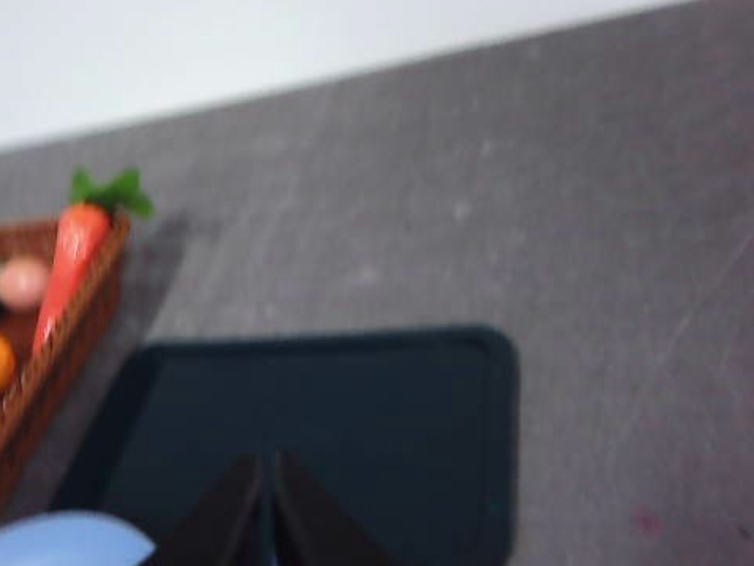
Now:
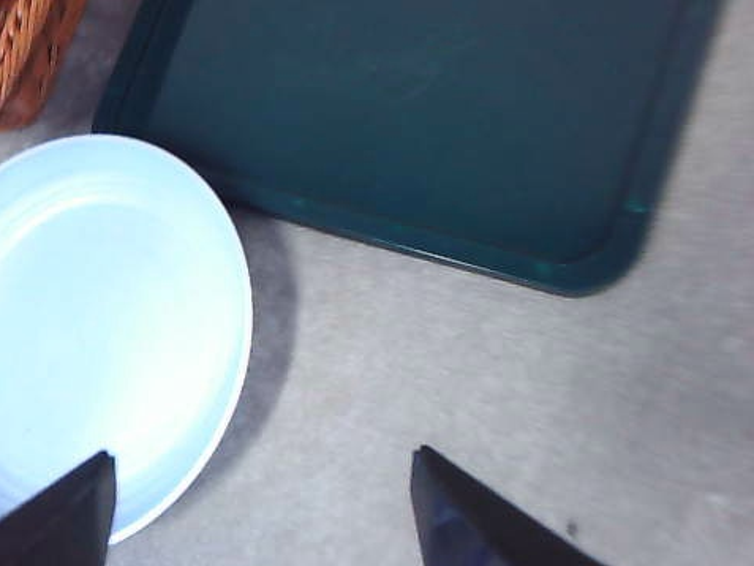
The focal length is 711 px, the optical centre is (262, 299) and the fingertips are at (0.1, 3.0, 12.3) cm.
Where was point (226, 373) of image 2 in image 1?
out of view
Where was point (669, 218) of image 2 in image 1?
[525, 515]
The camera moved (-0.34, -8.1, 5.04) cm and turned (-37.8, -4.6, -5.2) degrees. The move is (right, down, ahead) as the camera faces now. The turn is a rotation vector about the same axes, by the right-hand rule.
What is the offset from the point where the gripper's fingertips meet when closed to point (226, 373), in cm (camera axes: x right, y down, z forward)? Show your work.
Match in image 1: out of view, so can't triangulate
Depth by eye ≈ 31.5 cm
Right of the camera = (x - centre x) × depth / focal length = (226 - 262) × 31.5 / 711 = -1.6 cm
Down from the camera = (y - centre y) × depth / focal length = (373 - 299) × 31.5 / 711 = 3.3 cm
Offset = (right, down, depth) - fingertips = (-1.6, 3.3, 31.5) - (0.1, 3.0, 12.3) = (-1.7, 0.3, 19.2) cm
Between the fingers? no
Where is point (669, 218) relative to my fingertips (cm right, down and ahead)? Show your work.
Match in image 1: (525, 515)
Lens distortion: small
Corrected for the turn = (525, 515) rotated by (37.8, 4.6, 5.2) degrees = (598, 55)
Shift in y = 55 - 218 = -163 px
Pixels from centre = 55 - 299 = -244 px
Depth = (focal length × move down - pixels from centre × move ahead) / shift = (711 × (-8.1) - (-244) × 5.04) / (-163) = (-5759.1 - (-1229.76)) / (-163) = -4529.34 / (-163) = 27.8 cm
Right of the camera = (x - centre x) × depth / focal length = (669 - 262) × 27.8 / 711 = 15.9 cm
Down from the camera = (y - centre y) × depth / focal length = (218 - 299) × 27.8 / 711 = -3.2 cm
Offset = (right, down, depth) - fingertips = (15.9, -3.2, 27.8) - (0.1, 3.0, 12.3) = (15.8, -6.2, 15.5) cm
Between the fingers? no
